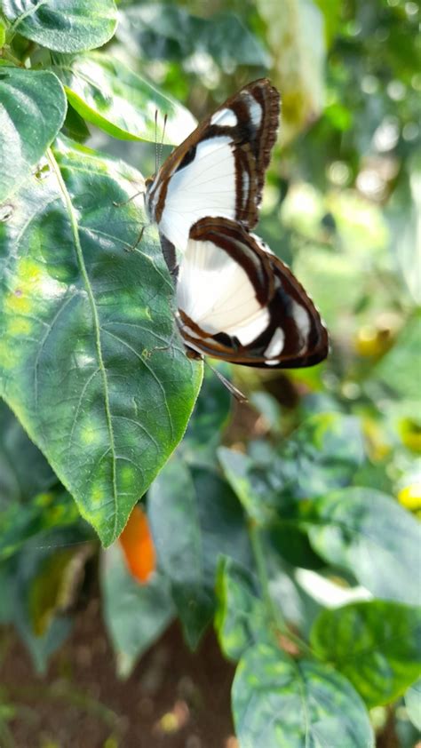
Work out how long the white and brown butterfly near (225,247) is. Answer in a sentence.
Physically, the white and brown butterfly near (225,247) is about 2.4 inches in length.

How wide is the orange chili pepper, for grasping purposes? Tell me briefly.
Measured across, the orange chili pepper comes to 0.4 inches.

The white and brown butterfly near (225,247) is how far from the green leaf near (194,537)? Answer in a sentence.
In the real scene, the green leaf near (194,537) and the white and brown butterfly near (225,247) are separated by 4.9 inches, point to point.

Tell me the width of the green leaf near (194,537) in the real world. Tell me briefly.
The green leaf near (194,537) has a width of 1.2 inches.

